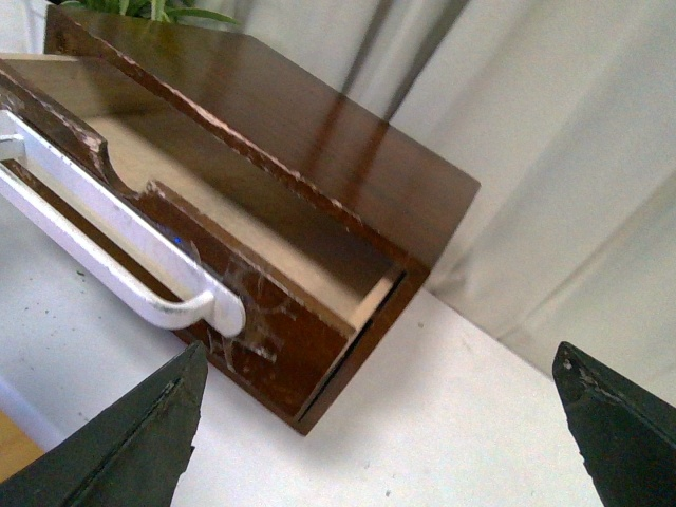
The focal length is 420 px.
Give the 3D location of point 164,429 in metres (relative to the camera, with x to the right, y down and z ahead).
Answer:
(-0.034, 0.033, 0.081)

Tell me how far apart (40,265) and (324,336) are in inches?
12.94

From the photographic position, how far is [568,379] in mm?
94

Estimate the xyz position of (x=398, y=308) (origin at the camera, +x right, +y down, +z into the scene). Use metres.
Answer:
(0.041, 0.034, 0.284)

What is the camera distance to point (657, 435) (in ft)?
0.231

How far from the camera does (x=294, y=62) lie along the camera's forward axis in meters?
0.541

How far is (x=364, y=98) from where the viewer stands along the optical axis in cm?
56.5

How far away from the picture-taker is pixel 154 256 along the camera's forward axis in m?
0.240

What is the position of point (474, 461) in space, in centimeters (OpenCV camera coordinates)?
(14.8, 22.0, 45.2)

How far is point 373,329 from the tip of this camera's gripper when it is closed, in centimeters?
20.0

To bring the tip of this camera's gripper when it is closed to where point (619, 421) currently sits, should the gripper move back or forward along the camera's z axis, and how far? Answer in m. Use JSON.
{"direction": "back", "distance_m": 0.022}

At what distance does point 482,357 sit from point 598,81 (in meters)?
0.373

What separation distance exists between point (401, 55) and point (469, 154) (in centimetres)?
15.1

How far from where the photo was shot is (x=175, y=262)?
0.772 ft

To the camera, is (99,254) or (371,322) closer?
(99,254)

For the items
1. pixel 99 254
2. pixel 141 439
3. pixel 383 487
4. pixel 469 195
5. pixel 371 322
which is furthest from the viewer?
pixel 469 195

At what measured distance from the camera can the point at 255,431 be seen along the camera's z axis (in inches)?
14.28

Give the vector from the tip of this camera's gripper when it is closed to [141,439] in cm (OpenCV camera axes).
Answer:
(-4.3, 1.0, -2.7)

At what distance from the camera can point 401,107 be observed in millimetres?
543

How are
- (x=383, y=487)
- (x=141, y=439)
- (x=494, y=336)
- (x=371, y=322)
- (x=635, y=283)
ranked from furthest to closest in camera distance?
(x=494, y=336) > (x=635, y=283) > (x=383, y=487) > (x=371, y=322) > (x=141, y=439)

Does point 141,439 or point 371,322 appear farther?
point 371,322

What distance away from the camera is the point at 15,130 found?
0.855 feet

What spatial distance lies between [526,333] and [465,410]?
178 millimetres

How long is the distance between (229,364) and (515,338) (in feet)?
1.637

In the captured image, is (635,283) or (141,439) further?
(635,283)

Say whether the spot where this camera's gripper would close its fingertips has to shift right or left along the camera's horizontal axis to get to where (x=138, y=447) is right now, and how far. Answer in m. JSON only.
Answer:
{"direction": "left", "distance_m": 0.043}
